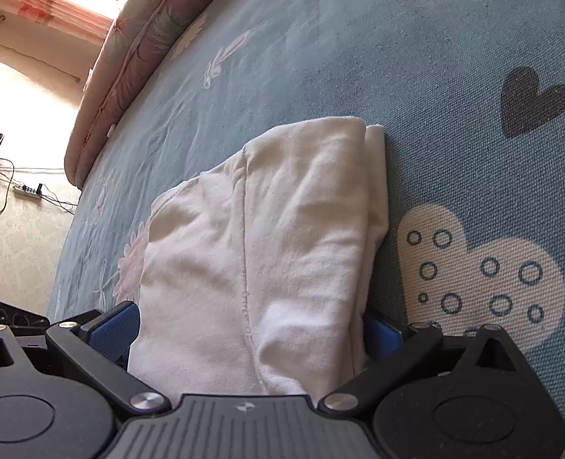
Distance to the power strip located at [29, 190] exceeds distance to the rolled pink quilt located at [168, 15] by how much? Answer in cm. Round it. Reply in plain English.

It's 89 cm farther away.

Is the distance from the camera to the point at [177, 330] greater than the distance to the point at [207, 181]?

nope

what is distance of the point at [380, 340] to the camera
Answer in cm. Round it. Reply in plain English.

11 cm or so.

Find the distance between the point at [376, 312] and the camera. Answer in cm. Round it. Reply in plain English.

13 cm or so.

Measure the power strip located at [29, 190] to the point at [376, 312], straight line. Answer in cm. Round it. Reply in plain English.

It comes to 227 cm.

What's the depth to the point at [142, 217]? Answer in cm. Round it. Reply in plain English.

44 cm.

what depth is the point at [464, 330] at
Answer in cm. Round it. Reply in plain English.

It's roughly 11 cm from the lens.

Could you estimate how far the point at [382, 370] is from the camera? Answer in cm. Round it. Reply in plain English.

7 cm or so.

